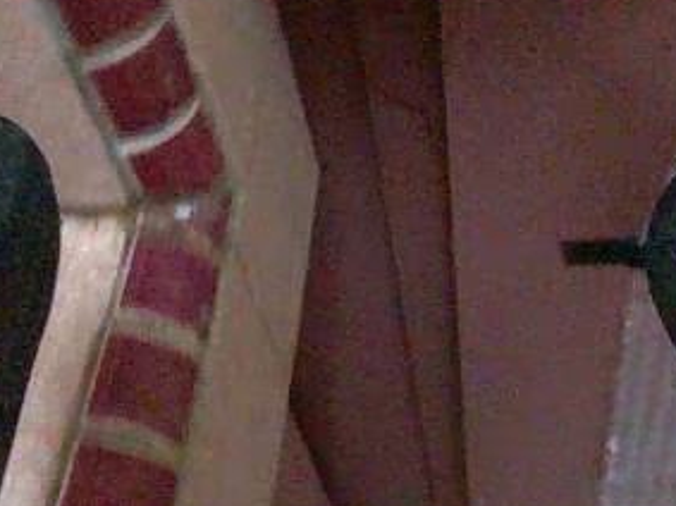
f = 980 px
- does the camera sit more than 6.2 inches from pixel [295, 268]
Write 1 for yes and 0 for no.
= 1
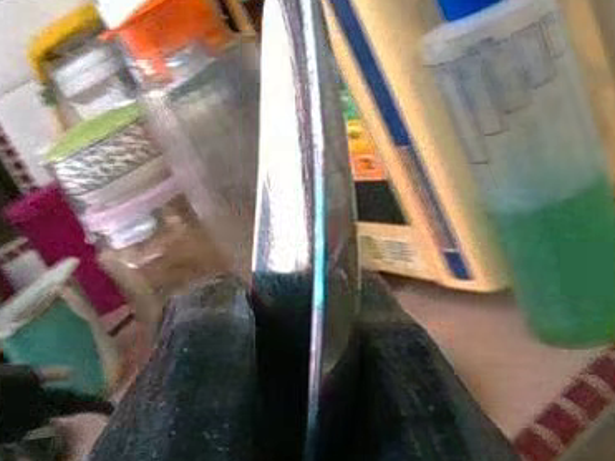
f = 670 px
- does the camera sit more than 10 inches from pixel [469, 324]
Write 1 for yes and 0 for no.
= 1
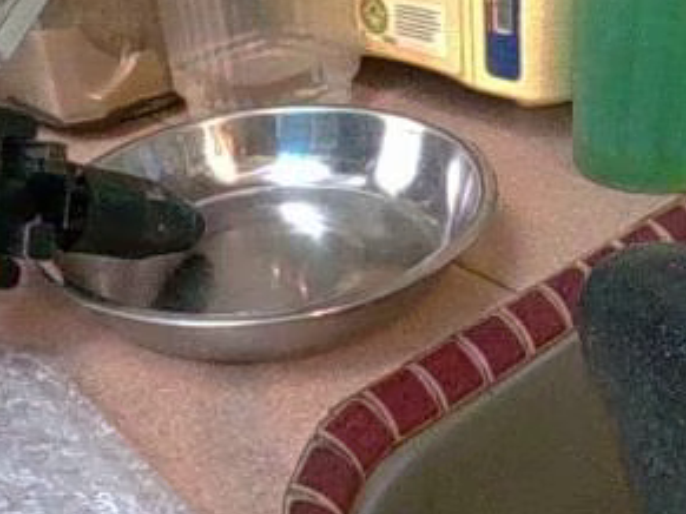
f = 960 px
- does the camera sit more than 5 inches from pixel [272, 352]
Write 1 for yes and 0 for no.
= 1
